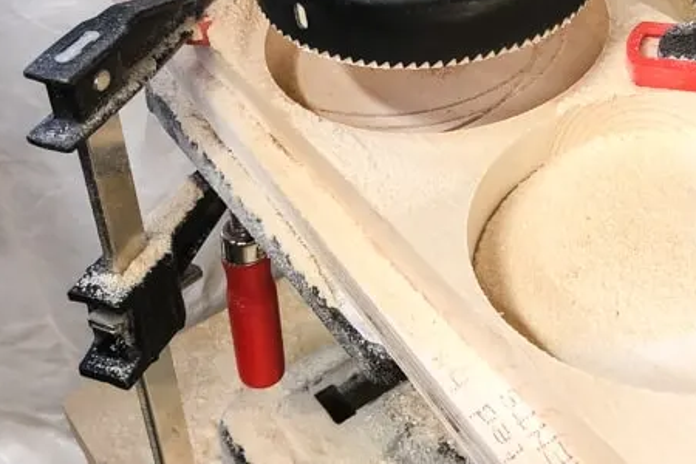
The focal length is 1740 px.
1. camera to the drilled hole in wood near (x=665, y=254) distance pls
(in cm) Just the number.
52.1
2. Distance of the black clamp near (x=75, y=122) from the lens? (in cm) Just the number.
50.3
